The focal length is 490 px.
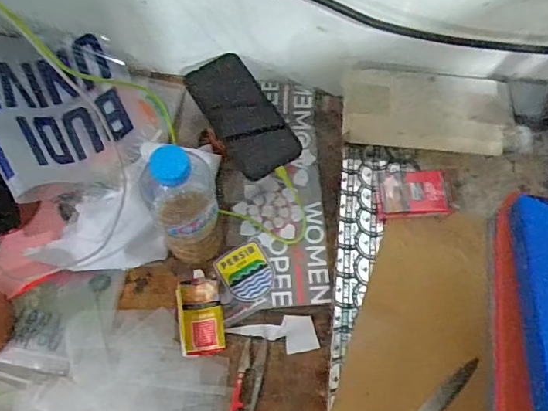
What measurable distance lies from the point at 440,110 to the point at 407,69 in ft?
0.259

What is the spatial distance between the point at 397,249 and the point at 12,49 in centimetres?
53.9

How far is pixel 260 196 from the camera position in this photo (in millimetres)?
635

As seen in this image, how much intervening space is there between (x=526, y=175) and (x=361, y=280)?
0.251 meters

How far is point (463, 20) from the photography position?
1.779ft

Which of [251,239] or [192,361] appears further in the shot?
[251,239]

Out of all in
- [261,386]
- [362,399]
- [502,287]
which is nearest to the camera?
[502,287]

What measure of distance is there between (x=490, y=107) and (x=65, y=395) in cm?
59.3

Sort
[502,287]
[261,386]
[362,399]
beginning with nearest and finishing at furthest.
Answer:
[502,287]
[362,399]
[261,386]

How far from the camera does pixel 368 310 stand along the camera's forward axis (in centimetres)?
53.1

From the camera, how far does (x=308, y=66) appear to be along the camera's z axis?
65.7 centimetres

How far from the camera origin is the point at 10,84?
603 millimetres

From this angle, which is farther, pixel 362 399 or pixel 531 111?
pixel 531 111

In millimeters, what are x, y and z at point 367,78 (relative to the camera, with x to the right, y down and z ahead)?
(118, -160, 614)

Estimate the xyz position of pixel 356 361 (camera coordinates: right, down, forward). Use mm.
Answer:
(86, 162, 506)

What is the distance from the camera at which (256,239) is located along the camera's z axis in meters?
0.615

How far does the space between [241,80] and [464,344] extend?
0.416 m

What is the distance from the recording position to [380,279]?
0.545m

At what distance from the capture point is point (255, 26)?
1.984ft

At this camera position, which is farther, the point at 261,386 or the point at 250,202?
the point at 250,202

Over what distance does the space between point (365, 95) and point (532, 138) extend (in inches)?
8.50

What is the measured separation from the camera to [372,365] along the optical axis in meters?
0.506

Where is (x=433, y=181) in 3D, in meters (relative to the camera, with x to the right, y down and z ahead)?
(0.189, -0.029, 0.578)
